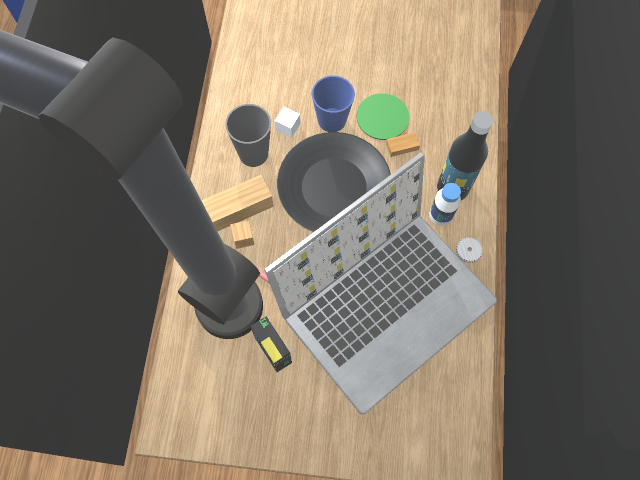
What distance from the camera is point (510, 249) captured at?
1983 millimetres

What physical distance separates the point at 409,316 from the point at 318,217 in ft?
0.777

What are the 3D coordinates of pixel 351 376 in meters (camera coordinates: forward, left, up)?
(1.081, -0.051, -0.221)

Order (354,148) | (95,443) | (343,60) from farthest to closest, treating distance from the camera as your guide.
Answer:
1. (95,443)
2. (343,60)
3. (354,148)

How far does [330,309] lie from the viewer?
3.674ft

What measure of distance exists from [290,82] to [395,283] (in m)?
0.452

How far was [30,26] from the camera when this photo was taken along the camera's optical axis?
1.048 metres

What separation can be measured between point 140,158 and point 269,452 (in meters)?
0.598

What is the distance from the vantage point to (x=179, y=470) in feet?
5.916

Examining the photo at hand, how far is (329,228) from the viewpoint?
3.229 feet

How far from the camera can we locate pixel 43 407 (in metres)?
1.249

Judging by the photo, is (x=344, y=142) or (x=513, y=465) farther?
(x=513, y=465)

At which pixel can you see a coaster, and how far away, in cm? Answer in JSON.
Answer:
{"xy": [382, 116], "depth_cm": 126.5}

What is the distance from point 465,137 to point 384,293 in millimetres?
290

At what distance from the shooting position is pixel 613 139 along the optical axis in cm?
128.6

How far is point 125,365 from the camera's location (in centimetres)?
172.3

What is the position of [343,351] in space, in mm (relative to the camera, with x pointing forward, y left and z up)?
(1094, -39, -183)

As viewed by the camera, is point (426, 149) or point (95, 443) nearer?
point (426, 149)
